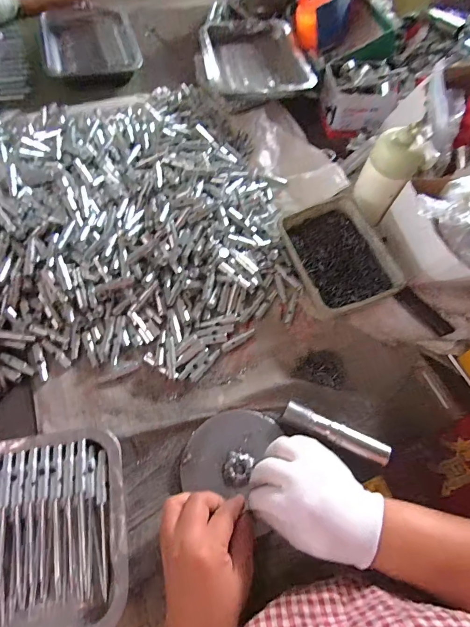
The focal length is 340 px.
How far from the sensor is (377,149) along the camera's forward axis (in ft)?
1.566

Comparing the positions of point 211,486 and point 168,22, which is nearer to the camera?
point 211,486

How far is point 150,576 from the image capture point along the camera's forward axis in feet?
1.118

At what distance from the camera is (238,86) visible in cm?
64.1

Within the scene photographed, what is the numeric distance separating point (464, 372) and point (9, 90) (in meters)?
0.919

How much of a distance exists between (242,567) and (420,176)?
0.547 meters

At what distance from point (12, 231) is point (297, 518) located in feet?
1.571

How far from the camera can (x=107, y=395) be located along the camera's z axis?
1.384 feet

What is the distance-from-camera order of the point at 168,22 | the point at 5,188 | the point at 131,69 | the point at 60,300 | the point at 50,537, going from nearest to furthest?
the point at 50,537 → the point at 60,300 → the point at 5,188 → the point at 131,69 → the point at 168,22

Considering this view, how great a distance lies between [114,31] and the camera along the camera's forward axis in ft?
2.500

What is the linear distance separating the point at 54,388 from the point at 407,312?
1.576ft

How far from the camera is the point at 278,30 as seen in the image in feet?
2.351

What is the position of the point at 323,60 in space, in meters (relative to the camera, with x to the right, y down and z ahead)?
(0.175, -0.501, 0.681)

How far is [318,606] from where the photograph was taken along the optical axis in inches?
10.96

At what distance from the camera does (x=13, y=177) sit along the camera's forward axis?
499mm

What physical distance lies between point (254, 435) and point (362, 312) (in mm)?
236

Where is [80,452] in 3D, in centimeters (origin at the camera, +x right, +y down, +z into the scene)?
(-16.4, 14.7, 36.5)

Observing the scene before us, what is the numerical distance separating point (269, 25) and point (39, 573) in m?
0.967

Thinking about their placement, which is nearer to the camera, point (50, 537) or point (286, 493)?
point (286, 493)

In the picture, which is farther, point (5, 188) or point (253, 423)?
point (5, 188)

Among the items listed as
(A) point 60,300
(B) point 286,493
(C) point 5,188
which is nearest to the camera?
(B) point 286,493

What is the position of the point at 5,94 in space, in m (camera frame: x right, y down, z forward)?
(-0.441, -0.421, 0.661)

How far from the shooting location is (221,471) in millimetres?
380
